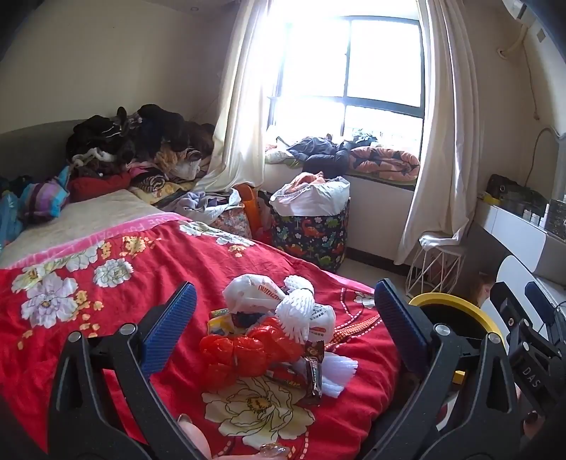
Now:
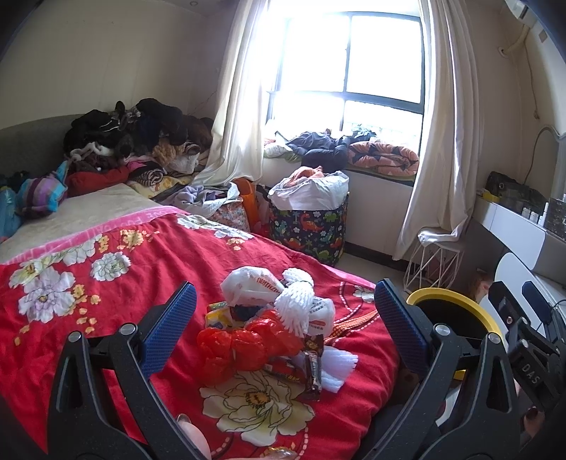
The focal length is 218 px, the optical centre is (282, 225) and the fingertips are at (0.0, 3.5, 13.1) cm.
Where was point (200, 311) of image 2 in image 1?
[202, 318]
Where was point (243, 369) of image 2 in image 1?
[245, 375]
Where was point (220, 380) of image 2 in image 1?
[222, 386]
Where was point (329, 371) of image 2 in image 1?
[329, 376]
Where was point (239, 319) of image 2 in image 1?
[240, 326]
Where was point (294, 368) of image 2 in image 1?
[295, 374]
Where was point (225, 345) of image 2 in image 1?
[227, 352]
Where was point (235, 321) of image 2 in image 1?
[237, 328]
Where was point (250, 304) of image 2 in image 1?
[251, 311]
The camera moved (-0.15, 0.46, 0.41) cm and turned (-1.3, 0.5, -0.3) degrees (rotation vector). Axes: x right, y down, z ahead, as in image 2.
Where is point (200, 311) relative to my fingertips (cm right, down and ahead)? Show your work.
Match in image 1: (202, 318)
Lens distortion: too large to triangulate
Depth ≈ 29.6 cm
Right of the camera ≈ -12.5 cm
Down from the camera ≈ 13.2 cm
From the fingertips = (right, down, depth) − fingertips = (-12.5, 13.2, 29.6) − (0.0, 3.5, 13.1) = (-12.5, 9.7, 16.5) cm
Between the fingers? no
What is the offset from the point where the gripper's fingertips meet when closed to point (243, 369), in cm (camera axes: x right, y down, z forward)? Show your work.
Match in image 1: (245, 375)
Lens distortion: too large to triangulate
Depth ≈ 20.0 cm
Right of the camera ≈ -4.4 cm
Down from the camera ≈ 16.0 cm
From the fingertips = (right, down, depth) − fingertips = (-4.4, 16.0, 20.0) − (0.0, 3.5, 13.1) = (-4.4, 12.5, 6.9) cm
Between the fingers? no
